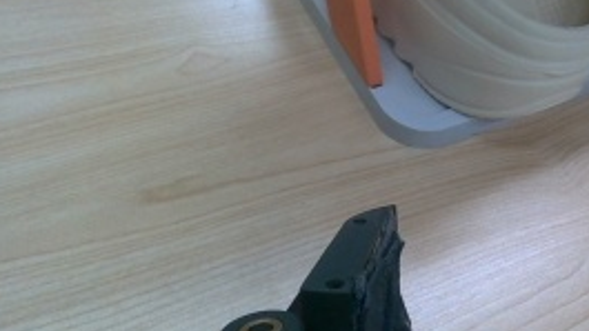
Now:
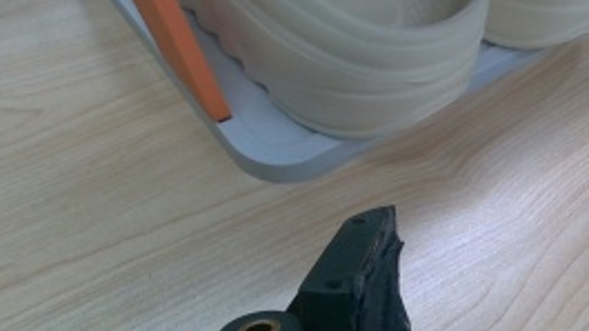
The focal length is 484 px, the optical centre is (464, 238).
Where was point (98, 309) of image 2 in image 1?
[262, 223]
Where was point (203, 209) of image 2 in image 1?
[348, 158]
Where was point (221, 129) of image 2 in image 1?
[372, 94]
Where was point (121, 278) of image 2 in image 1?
[280, 201]
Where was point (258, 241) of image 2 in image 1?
[391, 191]
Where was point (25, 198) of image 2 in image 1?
[213, 125]
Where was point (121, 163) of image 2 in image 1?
[286, 109]
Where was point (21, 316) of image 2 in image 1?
[204, 217]
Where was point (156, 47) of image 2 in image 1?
[327, 20]
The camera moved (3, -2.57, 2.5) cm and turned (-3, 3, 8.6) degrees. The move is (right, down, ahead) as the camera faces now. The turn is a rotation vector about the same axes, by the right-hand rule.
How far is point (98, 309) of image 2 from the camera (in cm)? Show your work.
Match in image 1: (262, 223)
Lens distortion: small
Corrected for the turn = (262, 223) rotated by (3, -3, -8.6) degrees = (229, 230)
Shift in x = 229 - 98 = 131 px
Pixels from centre = 229 - 464 = -235 px
Depth = (focal length * move right - pixels from centre * move ahead) / shift = (484 * 3 - (-235) * 2.5) / 131 = (1452 - (-587.5)) / 131 = 2039.5 / 131 = 15.6 cm
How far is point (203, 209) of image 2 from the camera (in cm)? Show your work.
Match in image 1: (348, 158)
Lens distortion: small
Corrected for the turn = (348, 158) rotated by (3, -3, -8.6) degrees = (307, 151)
Shift in x = 307 - 203 = 104 px
Pixels from centre = 307 - 464 = -157 px
Depth = (focal length * move right - pixels from centre * move ahead) / shift = (484 * 3 - (-157) * 2.5) / 104 = (1452 - (-392.5)) / 104 = 1844.5 / 104 = 17.7 cm
